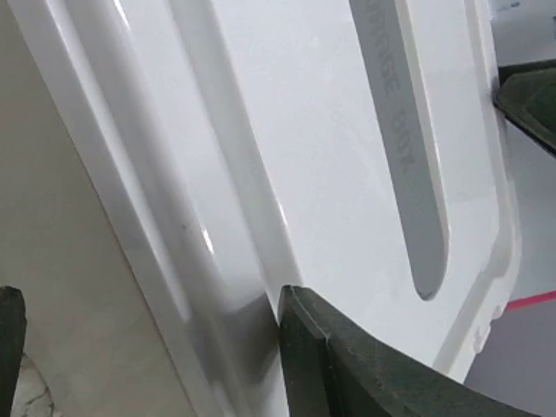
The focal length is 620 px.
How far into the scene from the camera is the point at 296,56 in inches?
6.24

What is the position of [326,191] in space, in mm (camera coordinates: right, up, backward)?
(12, 4, -170)

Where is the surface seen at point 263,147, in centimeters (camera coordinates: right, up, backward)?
(-0.4, 1.4, -14.6)

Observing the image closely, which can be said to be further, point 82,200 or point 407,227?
point 407,227

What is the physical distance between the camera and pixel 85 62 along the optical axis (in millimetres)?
110

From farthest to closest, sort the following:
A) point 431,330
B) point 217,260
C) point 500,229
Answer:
point 500,229 → point 431,330 → point 217,260

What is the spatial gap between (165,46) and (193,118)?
1.5cm

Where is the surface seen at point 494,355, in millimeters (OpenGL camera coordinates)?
(232, -160, -712)

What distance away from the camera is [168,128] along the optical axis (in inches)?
4.71

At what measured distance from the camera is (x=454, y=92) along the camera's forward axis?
247mm

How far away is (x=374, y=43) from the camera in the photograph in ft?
0.638

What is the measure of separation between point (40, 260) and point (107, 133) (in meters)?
0.082

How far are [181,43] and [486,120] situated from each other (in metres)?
0.192

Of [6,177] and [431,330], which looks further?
[431,330]

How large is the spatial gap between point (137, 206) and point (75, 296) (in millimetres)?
68

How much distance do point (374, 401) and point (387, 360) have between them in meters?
0.017

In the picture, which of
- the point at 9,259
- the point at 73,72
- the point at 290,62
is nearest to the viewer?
the point at 73,72

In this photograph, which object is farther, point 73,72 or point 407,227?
point 407,227

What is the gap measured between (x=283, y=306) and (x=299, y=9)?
0.075 meters

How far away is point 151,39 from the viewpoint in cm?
11.6

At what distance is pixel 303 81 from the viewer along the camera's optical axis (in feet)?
0.529

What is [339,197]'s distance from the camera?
175 millimetres

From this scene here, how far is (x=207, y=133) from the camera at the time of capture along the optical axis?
0.131 metres
